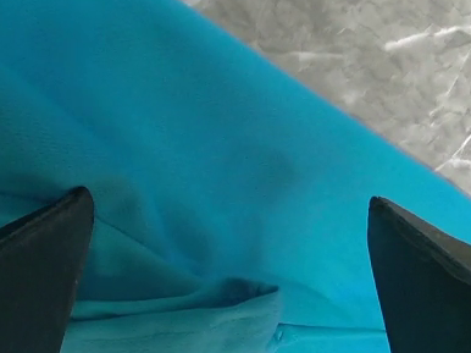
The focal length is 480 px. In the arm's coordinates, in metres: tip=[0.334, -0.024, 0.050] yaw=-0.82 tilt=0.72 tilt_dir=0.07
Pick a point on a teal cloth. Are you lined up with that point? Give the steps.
Teal cloth: at (31, 71)
Where the gripper would land, going straight down: (189, 169)
Error right in the image ≈ -0.050 m
Error up in the image ≈ 0.041 m
Image right, in the arm's axes = (cos(yaw), sin(yaw)) = (cos(-0.82), sin(-0.82)) = (0.682, -0.731)
Image up, in the arm's axes = (-sin(yaw), cos(yaw)) = (0.731, 0.682)
Move = error right * image right + error up * image up = -0.050 * (0.682, -0.731) + 0.041 * (0.731, 0.682) = (-0.004, 0.065) m
Target = tip + move = (0.334, -0.024) + (-0.004, 0.065) = (0.330, 0.041) m
Length of the move = sqrt((-0.004)^2 + 0.065^2) = 0.065 m
Lined up (within 0.02 m)? 0.065 >= 0.02, so no
